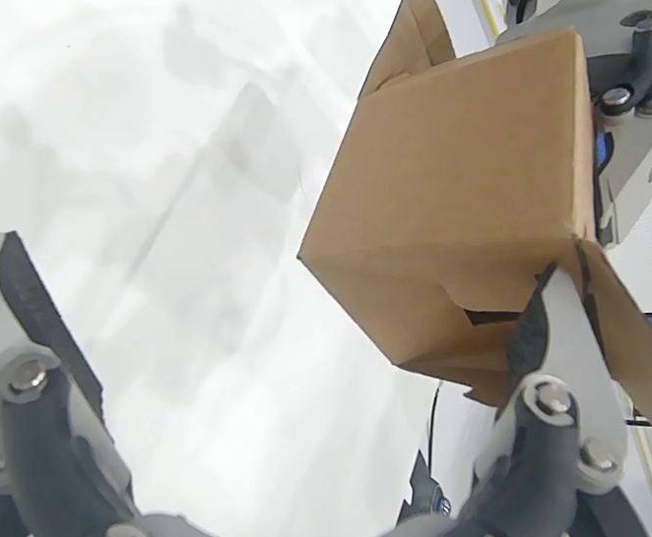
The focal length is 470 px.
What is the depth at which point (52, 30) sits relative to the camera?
224 mm

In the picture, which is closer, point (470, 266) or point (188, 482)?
point (470, 266)

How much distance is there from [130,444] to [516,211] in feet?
0.74

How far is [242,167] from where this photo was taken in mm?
327

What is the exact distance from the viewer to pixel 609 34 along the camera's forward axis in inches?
6.79

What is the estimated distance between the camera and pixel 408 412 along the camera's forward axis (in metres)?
0.48

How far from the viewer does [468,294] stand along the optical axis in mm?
136

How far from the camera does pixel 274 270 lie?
34.4 cm

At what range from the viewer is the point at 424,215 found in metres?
0.13

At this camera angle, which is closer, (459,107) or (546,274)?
(546,274)

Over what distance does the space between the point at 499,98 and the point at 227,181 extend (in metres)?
0.21

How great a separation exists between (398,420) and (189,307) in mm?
268

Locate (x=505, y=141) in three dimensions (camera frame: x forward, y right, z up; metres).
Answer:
(0.130, 0.049, 0.035)

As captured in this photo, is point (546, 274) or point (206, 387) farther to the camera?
point (206, 387)

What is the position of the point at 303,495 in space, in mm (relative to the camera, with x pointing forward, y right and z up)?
(350, -16, -167)

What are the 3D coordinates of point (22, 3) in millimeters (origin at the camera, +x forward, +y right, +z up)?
(213, -149, 130)

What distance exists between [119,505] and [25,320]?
0.04 m

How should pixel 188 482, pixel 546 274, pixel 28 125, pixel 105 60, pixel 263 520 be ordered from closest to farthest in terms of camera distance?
pixel 546 274, pixel 28 125, pixel 105 60, pixel 188 482, pixel 263 520

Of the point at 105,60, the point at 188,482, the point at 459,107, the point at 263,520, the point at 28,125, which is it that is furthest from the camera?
the point at 263,520

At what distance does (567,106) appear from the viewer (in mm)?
127

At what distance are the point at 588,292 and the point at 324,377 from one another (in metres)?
0.28

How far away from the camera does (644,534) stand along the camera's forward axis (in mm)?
76

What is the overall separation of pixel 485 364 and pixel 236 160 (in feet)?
0.72
